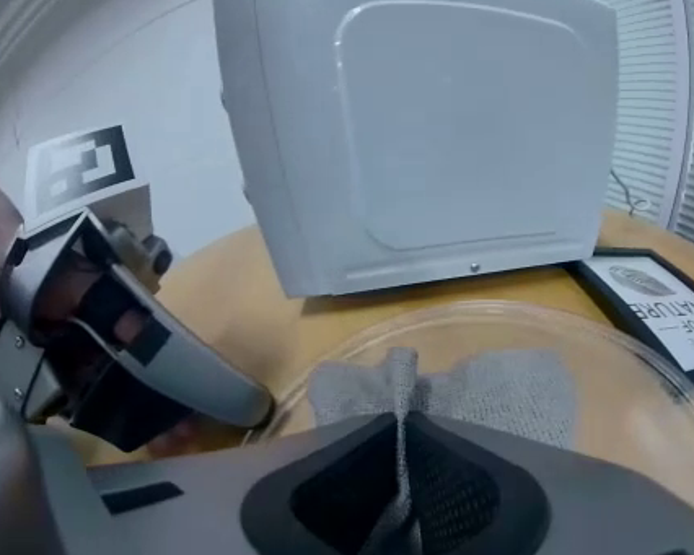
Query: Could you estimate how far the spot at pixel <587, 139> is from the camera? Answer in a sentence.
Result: The spot at pixel <587, 139> sits 4.7 inches from the camera.
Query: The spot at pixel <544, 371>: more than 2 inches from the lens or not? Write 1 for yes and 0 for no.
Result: 1
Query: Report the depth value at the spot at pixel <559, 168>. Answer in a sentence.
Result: The estimated depth of the spot at pixel <559, 168> from the camera is 5.4 inches.
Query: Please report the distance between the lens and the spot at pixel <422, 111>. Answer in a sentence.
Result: The image puts the spot at pixel <422, 111> at a depth of 5.3 inches.
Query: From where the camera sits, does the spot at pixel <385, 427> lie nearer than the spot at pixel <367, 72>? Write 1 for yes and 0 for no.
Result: 1
